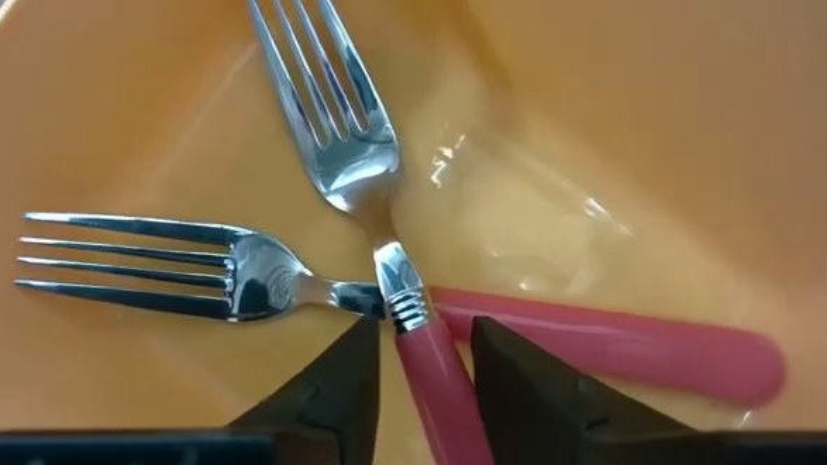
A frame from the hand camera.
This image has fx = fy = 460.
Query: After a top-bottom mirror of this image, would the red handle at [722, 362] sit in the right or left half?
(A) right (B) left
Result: A
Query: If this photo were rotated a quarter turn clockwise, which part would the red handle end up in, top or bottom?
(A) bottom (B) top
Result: A
